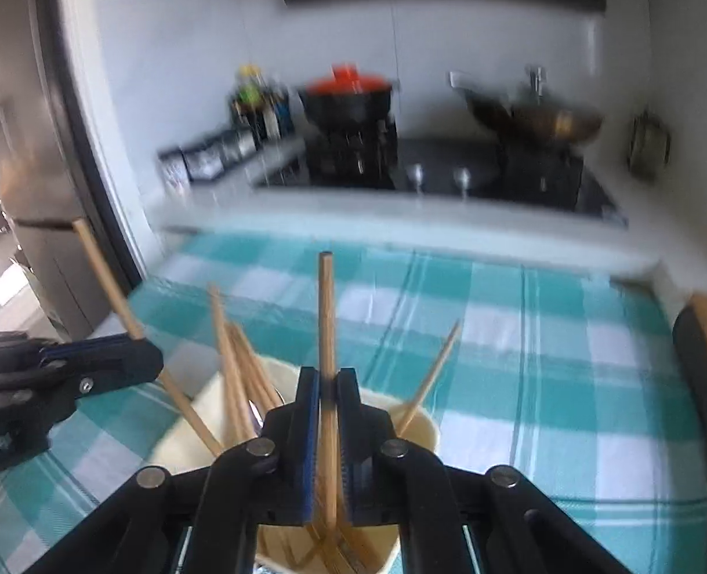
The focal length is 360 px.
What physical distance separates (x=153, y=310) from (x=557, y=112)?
31.04 inches

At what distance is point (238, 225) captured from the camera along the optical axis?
2.142ft

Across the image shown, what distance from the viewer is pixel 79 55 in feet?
1.399

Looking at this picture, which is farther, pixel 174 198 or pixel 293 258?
pixel 174 198

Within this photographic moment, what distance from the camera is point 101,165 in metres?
0.576

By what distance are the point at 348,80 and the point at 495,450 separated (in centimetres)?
73.2

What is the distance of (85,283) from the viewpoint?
92.3 centimetres

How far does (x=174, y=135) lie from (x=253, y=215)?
37.4cm

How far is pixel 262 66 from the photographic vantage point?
972 mm

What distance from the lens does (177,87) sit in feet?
2.337

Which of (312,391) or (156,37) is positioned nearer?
(312,391)

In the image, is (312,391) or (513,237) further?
(513,237)

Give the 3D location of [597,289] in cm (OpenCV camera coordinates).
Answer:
(38.0, 0.5, 45.9)

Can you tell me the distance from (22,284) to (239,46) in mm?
2515

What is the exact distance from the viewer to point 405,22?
79.1cm

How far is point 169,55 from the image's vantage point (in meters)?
0.654

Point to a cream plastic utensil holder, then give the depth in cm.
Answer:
[422,430], 20.6 cm

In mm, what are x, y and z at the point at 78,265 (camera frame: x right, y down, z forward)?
(-858, -66, 876)
